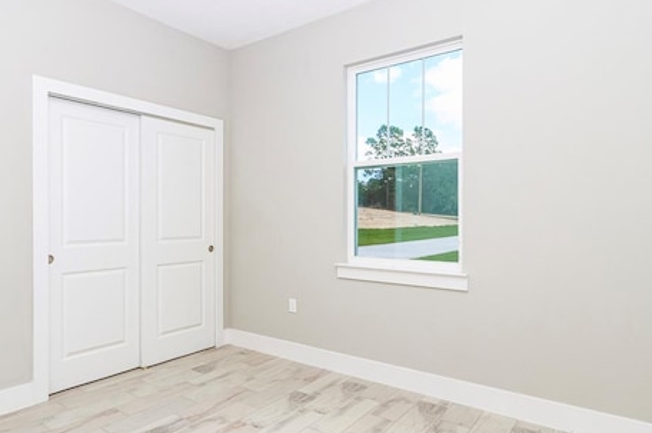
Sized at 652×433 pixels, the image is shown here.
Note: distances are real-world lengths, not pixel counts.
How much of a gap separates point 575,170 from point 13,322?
3553 millimetres

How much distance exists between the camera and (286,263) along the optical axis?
3767mm

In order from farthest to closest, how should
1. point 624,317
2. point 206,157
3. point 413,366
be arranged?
1. point 206,157
2. point 413,366
3. point 624,317

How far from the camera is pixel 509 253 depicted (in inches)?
108

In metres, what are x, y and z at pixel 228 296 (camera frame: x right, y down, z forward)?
(-0.97, 0.79, 4.12)

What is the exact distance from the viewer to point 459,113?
304cm

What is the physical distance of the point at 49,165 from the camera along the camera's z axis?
2.82m

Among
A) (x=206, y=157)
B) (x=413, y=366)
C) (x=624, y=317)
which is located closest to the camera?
(x=624, y=317)

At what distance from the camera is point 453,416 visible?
2.68 metres

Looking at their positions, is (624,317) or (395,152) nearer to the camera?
(624,317)

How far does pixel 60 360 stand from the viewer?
9.36 ft

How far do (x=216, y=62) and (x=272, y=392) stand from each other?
9.77 feet

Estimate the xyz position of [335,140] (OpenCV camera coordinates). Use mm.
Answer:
(66, -607, 3493)

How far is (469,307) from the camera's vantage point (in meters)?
2.87

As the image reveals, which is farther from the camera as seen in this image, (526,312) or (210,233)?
(210,233)

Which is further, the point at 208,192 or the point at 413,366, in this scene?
the point at 208,192

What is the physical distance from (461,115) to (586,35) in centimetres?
78

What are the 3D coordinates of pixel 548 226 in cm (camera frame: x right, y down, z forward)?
(130, 6, 263)

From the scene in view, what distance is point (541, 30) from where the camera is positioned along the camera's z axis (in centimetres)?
268

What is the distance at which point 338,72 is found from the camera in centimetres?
349

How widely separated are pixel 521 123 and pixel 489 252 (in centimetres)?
81

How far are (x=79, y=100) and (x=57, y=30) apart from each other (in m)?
0.47

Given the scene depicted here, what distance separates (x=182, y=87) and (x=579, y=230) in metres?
3.17
